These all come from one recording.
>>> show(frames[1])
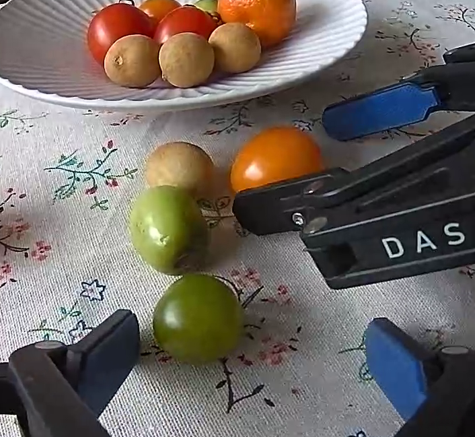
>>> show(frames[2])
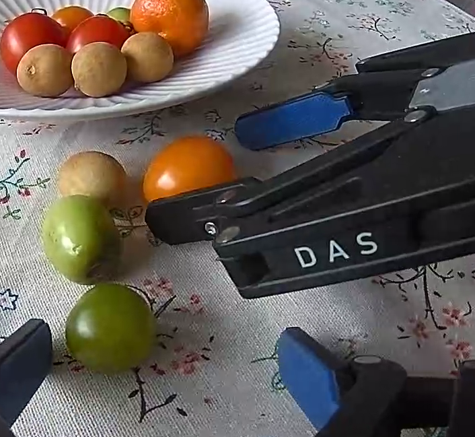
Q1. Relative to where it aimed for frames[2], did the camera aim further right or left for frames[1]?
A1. Left

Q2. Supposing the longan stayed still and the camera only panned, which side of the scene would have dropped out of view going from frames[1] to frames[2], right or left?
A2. Left

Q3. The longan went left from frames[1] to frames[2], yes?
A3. Yes

